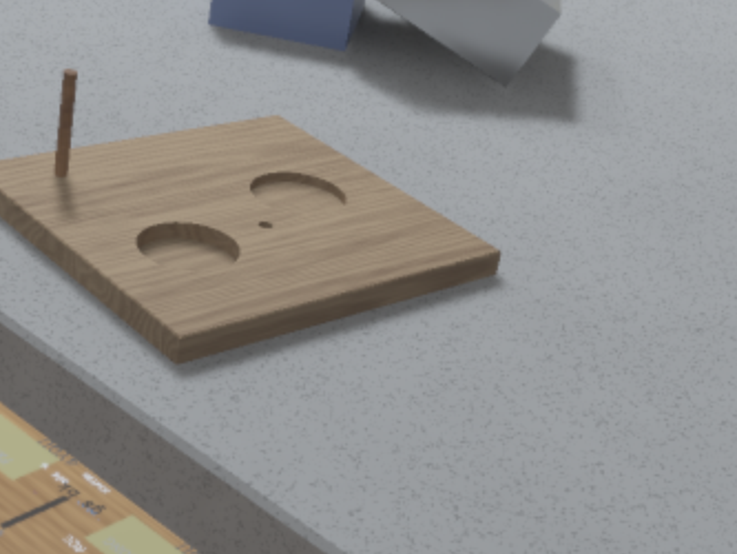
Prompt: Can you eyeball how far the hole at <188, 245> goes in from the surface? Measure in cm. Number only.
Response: 0.6

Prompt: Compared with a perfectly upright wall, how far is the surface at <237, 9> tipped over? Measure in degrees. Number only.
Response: 0

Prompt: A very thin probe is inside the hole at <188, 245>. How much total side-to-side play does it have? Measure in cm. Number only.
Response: 3.3

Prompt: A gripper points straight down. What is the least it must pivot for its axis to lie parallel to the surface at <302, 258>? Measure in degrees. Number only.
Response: 90

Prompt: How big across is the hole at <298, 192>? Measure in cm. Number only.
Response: 3.4

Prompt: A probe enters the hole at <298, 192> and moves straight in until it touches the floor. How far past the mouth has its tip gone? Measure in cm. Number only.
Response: 0.4

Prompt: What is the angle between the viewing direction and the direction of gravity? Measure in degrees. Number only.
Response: 63

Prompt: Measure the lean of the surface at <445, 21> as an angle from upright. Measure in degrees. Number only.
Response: 0

